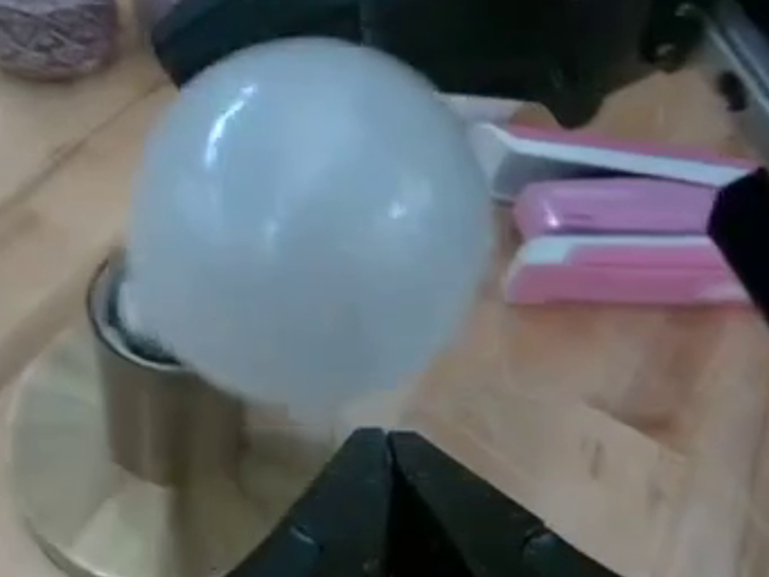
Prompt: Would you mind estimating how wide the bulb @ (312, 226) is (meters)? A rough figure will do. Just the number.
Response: 0.06

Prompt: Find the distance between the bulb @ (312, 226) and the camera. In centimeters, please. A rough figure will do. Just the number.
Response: 10

